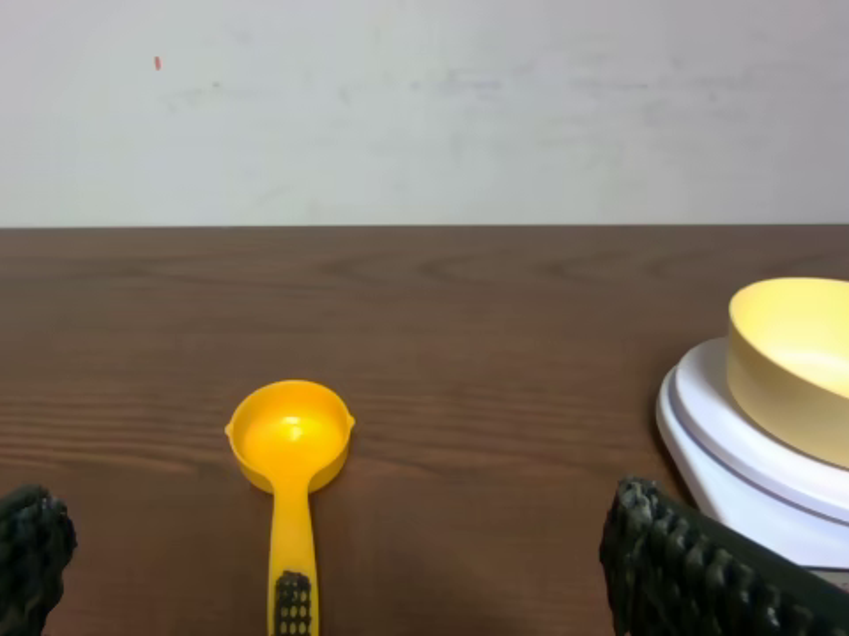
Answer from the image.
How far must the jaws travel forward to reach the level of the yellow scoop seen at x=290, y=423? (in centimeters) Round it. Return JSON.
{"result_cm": 20}
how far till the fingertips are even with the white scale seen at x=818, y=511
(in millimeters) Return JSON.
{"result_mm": 118}
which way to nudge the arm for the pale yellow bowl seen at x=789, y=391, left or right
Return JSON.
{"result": "right"}
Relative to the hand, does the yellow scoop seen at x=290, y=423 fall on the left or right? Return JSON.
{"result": "left"}
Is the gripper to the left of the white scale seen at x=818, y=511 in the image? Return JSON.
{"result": true}
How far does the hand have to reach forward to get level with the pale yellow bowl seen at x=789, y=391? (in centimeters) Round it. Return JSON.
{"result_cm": 15}
